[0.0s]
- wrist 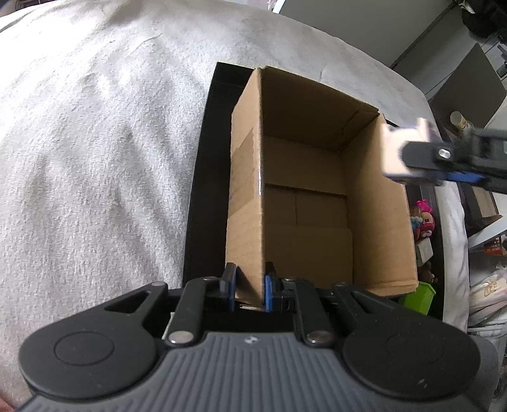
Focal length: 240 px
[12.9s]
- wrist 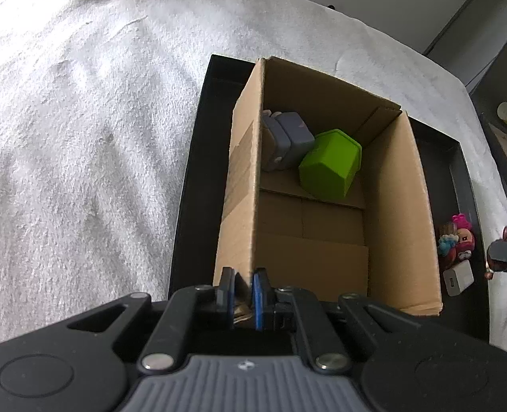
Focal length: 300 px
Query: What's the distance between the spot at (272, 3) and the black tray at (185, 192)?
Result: 44.4 centimeters
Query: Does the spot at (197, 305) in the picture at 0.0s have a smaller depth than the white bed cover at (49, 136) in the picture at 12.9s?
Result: Yes
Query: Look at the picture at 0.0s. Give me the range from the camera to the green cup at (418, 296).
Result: 24.4 centimeters
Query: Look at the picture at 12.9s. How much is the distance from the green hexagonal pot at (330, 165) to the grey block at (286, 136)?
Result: 4.5 centimeters
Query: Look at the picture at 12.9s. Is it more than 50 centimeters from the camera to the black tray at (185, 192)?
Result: No
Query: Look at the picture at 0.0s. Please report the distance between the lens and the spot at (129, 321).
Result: 6.0 centimeters
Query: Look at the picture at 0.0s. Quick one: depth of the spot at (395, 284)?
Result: 17.4 centimeters
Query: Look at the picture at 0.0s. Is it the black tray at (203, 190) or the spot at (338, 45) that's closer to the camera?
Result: The black tray at (203, 190)
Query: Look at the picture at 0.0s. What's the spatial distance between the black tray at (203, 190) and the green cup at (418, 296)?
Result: 30.3 centimeters
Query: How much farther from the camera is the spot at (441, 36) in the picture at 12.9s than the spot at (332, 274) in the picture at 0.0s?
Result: 100.8 centimeters
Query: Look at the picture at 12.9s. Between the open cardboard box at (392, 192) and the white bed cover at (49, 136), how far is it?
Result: 33.7 centimeters
